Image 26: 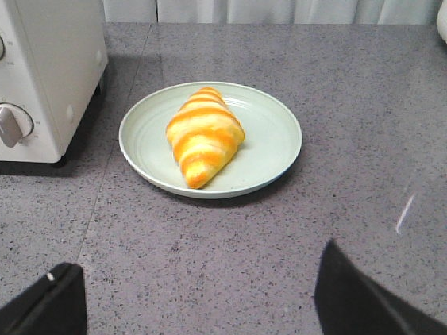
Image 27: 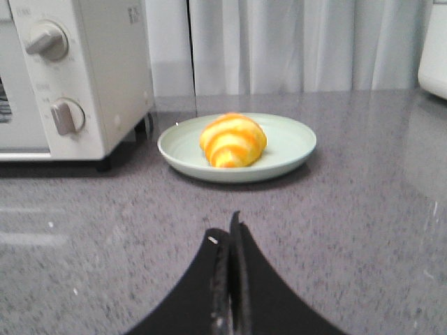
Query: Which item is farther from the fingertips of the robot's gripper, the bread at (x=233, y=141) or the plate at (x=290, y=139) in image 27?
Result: the plate
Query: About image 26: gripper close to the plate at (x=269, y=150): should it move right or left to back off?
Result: left
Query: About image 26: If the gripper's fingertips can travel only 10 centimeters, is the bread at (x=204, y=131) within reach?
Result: no
